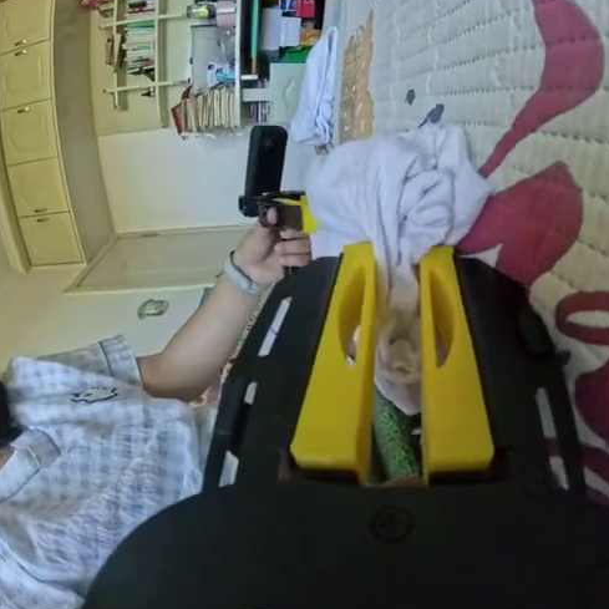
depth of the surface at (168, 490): 280 mm.
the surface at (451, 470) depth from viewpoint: 59 mm.
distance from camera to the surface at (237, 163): 2257 mm.
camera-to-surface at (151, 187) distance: 2333 mm.
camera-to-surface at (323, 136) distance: 433 mm.
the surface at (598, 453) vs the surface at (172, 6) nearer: The surface at (598, 453).
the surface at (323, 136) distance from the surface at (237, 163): 2017 mm.
